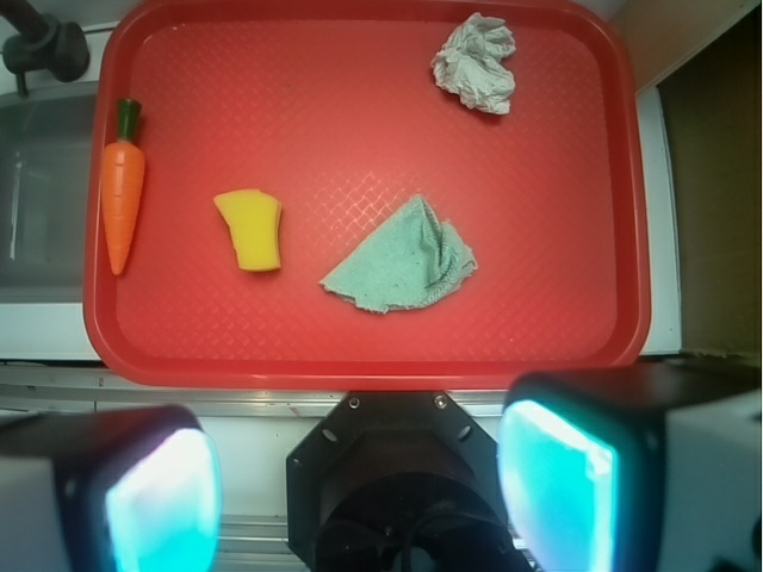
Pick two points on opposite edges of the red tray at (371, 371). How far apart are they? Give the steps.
Real span ≈ 41.6 cm
Opposite edges: (90, 195), (643, 195)
Span in pixels = 643 − 90 = 553 px
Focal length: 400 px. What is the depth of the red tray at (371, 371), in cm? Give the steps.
Distance = focal length × real span / span in pixels = 400 × 41.6 / 553 = 30.1 cm
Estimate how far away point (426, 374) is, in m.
0.28
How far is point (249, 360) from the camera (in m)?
0.28
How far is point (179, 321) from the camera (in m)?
0.28
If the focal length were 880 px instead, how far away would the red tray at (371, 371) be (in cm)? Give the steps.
Distance = focal length × real span / span in pixels = 880 × 41.6 / 553 = 66.2 cm
